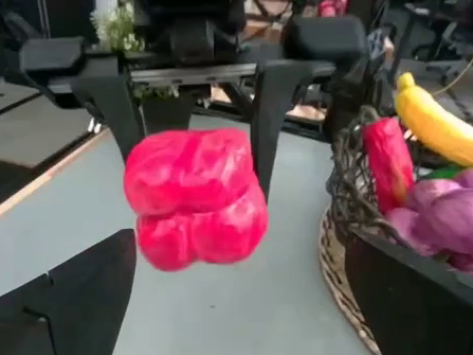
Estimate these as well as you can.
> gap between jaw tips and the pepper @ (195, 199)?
36 millimeters
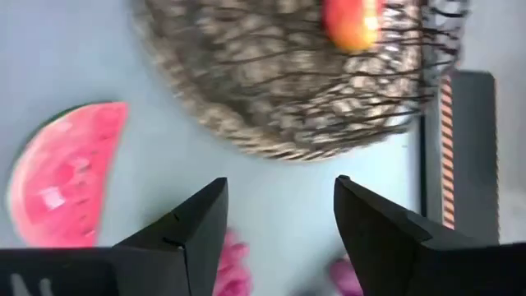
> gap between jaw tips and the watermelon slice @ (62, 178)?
208 millimeters
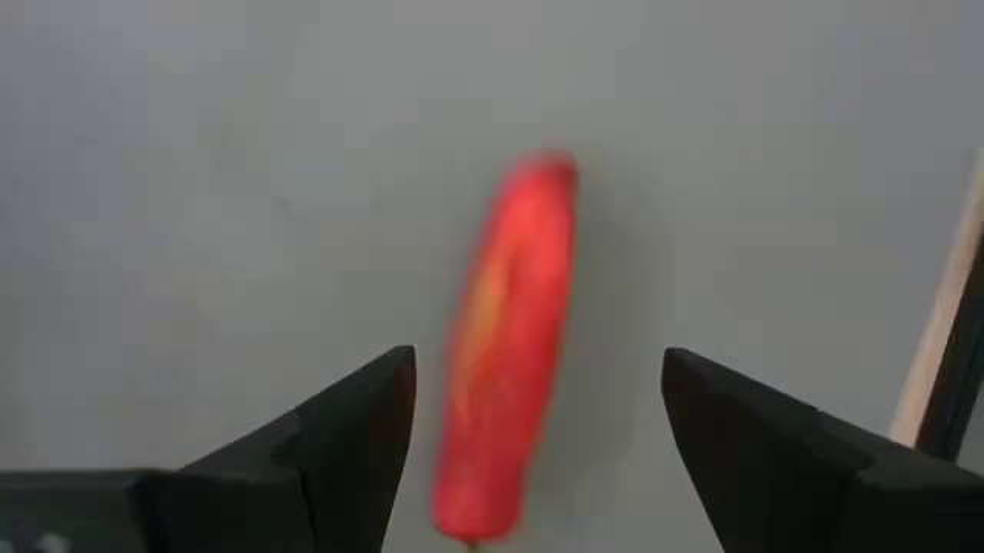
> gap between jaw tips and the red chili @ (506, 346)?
35 millimeters
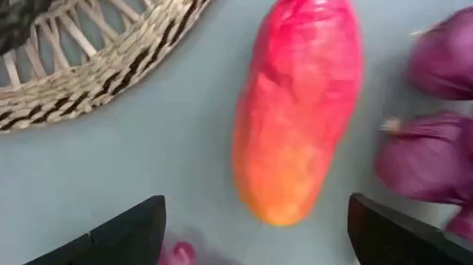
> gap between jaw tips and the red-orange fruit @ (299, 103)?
48 millimeters
